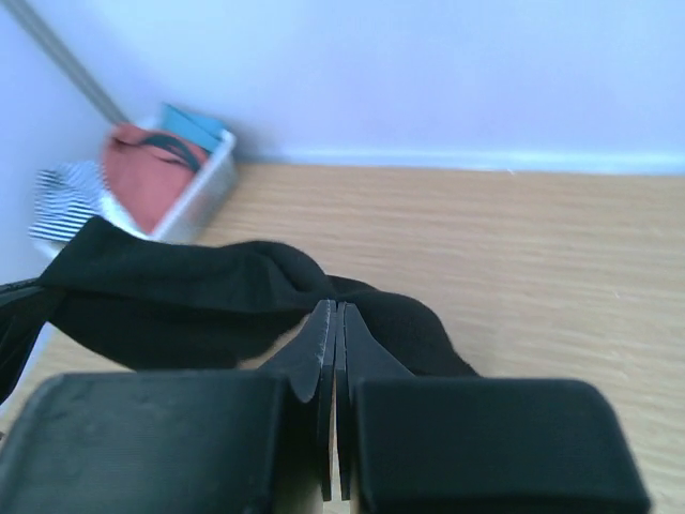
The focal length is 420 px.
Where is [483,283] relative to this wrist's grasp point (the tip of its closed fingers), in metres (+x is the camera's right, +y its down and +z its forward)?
(0.204, 0.021, 0.456)

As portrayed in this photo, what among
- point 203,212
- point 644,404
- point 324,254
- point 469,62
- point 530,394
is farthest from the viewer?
point 203,212

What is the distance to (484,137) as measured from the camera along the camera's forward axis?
2.275 ft

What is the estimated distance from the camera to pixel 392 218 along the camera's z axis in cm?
70.9

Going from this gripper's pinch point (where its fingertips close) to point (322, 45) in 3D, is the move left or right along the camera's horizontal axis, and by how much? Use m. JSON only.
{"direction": "left", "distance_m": 0.030}

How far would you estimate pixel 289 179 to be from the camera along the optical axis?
82.3 centimetres

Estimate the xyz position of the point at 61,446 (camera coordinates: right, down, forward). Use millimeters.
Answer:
(-21, 14, 31)

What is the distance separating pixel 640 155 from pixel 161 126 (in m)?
0.84

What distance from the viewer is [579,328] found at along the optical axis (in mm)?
538

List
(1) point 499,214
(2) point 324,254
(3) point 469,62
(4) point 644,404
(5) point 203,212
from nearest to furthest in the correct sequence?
(4) point 644,404 → (3) point 469,62 → (1) point 499,214 → (2) point 324,254 → (5) point 203,212

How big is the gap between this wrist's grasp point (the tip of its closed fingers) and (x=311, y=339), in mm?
49

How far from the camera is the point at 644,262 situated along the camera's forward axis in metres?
0.56

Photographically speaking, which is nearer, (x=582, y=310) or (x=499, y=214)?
(x=582, y=310)

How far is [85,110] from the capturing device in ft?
2.78

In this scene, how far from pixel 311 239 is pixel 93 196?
411 mm

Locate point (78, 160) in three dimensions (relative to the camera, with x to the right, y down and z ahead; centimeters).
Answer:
(-54.0, -19.6, 84.5)

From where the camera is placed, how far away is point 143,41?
28.11 inches

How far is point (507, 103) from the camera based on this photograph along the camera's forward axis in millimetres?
628

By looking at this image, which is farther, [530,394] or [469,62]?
[469,62]

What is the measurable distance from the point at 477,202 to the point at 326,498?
647mm

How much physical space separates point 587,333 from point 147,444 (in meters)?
0.60

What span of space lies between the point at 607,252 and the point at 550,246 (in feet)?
0.24

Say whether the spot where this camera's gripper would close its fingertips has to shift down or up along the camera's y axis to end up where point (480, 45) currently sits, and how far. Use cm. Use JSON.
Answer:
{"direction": "up", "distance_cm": 30.5}

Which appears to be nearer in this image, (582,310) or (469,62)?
(582,310)

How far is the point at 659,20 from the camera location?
19.14 inches

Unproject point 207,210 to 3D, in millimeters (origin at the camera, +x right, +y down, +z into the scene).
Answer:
(-261, -88, 797)

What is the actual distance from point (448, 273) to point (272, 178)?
1.337ft
